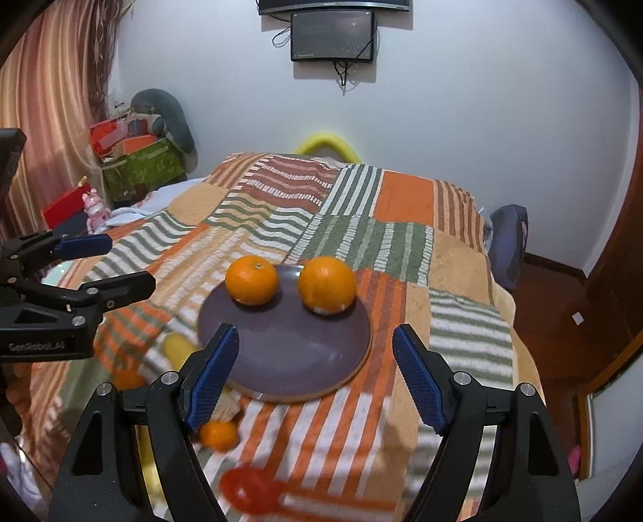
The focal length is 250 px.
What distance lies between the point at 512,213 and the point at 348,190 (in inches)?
41.07

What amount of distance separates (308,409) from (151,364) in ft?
0.594

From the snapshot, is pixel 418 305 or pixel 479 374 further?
pixel 418 305

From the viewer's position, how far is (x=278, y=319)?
0.283 m

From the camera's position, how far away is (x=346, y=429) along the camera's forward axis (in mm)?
186

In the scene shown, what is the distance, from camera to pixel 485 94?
30.18 inches

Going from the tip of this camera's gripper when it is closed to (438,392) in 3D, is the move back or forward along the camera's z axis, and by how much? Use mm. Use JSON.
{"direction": "back", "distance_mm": 64}

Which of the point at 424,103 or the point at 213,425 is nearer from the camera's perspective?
the point at 213,425

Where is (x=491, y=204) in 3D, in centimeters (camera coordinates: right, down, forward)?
(100.8, -34.9, 112.2)

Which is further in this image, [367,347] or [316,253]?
[316,253]

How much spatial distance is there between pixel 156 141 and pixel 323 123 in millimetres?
1030

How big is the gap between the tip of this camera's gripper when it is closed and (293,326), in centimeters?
15.4

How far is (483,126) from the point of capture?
0.876 m

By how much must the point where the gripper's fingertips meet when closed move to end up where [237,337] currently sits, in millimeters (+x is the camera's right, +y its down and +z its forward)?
(-36, -5, -24)

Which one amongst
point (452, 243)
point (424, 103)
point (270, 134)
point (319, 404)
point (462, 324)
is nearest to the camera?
point (319, 404)

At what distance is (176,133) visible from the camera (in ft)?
3.981

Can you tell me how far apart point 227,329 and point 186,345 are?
156mm

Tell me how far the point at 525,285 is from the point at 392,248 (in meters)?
1.355

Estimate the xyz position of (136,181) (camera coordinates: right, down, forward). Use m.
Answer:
(-1.031, -0.494, 1.113)

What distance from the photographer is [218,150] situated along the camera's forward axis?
1.370 meters

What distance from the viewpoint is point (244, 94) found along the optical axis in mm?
1102

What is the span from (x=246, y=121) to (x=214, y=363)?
1.463m

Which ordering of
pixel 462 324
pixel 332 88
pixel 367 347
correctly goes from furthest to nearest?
pixel 332 88
pixel 462 324
pixel 367 347

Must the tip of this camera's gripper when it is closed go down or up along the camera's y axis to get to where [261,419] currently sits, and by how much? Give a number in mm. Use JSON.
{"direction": "down", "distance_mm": 103}

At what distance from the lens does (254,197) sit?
480mm

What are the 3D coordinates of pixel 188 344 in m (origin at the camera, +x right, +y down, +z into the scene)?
(-0.127, 0.079, 0.220)

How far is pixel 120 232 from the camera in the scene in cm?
39.1
